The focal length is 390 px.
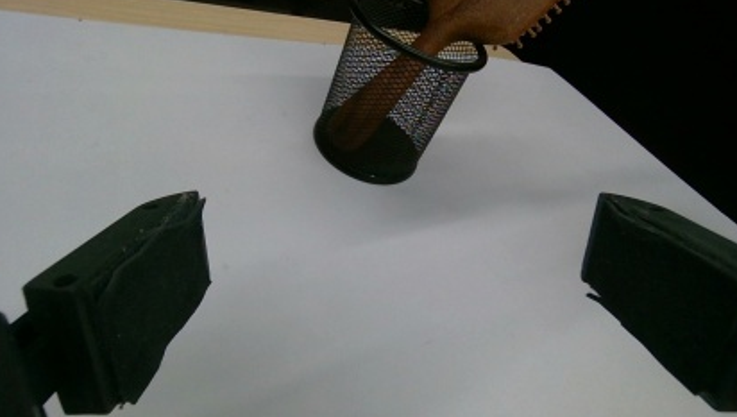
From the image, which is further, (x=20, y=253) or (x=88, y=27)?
(x=88, y=27)

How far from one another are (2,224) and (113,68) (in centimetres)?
13.3

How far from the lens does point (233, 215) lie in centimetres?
21.3

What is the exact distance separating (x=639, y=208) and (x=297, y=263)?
0.163 metres

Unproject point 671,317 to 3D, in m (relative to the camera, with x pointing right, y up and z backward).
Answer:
(0.055, -0.020, -0.070)

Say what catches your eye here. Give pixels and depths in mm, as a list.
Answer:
- cup (390, 106): 233 mm

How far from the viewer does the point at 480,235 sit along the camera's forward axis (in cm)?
27.7

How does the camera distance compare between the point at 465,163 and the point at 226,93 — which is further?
the point at 465,163

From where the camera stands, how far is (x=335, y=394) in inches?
6.72

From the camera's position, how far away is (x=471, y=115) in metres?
0.396

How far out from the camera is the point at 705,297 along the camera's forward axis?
6.4 cm

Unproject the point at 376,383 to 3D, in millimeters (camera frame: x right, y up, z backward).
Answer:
(4, -82, -181)

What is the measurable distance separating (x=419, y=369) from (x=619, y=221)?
0.464ft

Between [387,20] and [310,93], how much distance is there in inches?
3.52

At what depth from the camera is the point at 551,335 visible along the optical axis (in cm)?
23.9

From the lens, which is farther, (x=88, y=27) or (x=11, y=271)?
(x=88, y=27)

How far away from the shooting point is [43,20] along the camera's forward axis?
261 millimetres

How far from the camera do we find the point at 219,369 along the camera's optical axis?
0.529 feet
